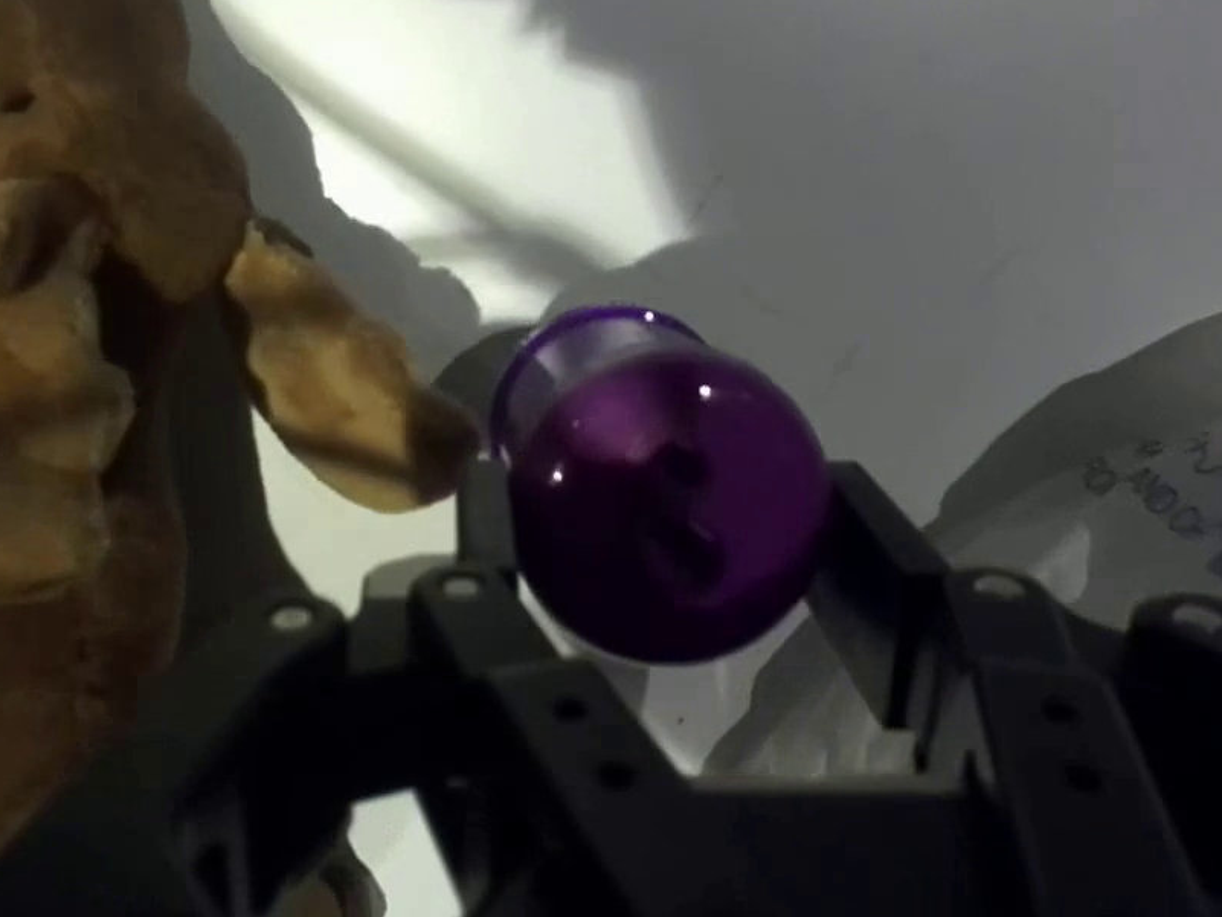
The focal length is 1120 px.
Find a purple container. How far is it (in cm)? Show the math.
Pixel: (655, 444)
Opposite edges: (512, 515), (818, 443)
Apparent span = √((818 - 512)² + (515 - 443)²) = 314 px
Real span ≈ 4.2 cm
Depth = focal length · real span / apparent span = 1120 · 4.2 / 314 = 15.0 cm
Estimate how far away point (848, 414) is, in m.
0.237
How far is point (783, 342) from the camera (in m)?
0.234
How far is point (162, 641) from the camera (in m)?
0.201
